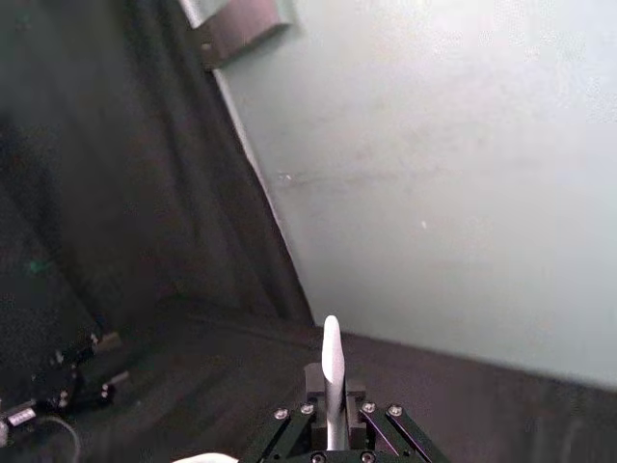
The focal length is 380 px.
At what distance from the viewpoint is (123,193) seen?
874 mm

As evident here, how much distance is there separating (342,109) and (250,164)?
31.2 cm

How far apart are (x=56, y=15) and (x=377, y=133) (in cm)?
68.4

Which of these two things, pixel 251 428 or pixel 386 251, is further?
pixel 386 251

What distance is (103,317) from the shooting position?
34.86 inches

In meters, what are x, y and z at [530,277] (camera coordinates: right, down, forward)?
(0.386, 0.079, 0.654)

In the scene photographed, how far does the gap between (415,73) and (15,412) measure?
2.334 ft

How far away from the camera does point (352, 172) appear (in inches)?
31.39

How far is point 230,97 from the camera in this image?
3.037 ft

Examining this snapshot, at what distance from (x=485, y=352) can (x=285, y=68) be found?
0.721 meters

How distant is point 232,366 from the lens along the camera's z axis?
0.568m

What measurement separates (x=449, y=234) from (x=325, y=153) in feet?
1.009

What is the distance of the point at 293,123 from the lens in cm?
84.1

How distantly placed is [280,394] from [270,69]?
0.650 meters

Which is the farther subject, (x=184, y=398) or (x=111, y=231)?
(x=111, y=231)

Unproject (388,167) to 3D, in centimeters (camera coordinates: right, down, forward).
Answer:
(15.5, -12.6, 73.8)

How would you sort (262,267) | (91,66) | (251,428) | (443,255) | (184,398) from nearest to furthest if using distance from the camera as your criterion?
(251,428), (184,398), (443,255), (91,66), (262,267)

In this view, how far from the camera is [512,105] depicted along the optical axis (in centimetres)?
55.8

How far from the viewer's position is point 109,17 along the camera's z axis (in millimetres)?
802

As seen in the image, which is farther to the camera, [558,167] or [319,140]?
[319,140]

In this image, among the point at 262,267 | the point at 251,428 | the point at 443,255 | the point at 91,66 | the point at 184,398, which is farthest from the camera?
the point at 262,267

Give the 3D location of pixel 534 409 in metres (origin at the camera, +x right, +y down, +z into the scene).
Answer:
(0.205, 0.161, 0.340)

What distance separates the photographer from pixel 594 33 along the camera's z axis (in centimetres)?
47.0
